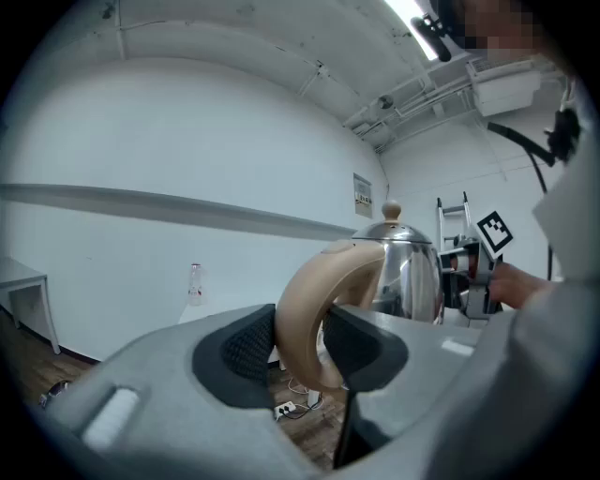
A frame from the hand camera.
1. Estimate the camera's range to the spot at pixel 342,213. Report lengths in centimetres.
About 149.2 centimetres.
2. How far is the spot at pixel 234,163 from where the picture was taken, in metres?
Roughly 0.912 metres.
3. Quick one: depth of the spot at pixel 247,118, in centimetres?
97.0 centimetres or so.
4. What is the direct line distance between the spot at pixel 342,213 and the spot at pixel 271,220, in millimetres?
Straight line: 777 millimetres.
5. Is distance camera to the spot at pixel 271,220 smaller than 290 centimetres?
Yes
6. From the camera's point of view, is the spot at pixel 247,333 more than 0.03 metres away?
Yes
